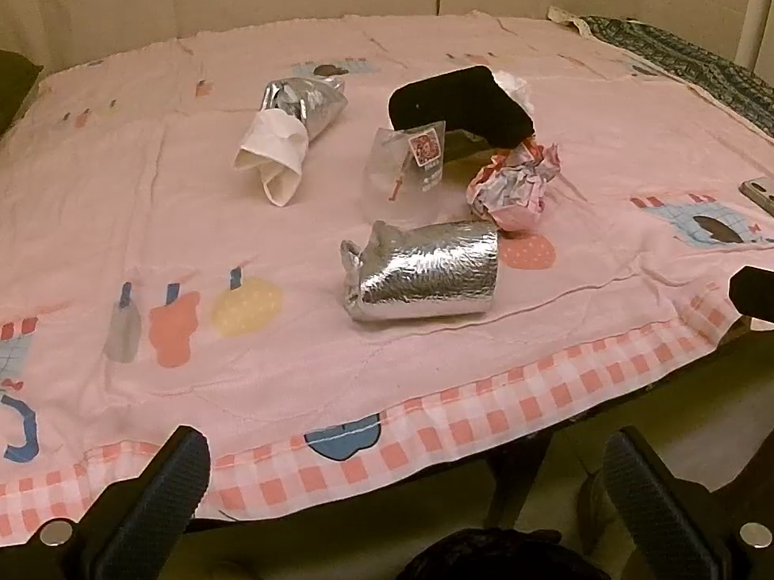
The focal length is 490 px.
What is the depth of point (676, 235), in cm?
35.4
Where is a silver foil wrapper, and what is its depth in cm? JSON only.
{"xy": [429, 270], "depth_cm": 25.2}
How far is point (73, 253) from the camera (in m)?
0.323
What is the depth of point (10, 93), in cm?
52.8
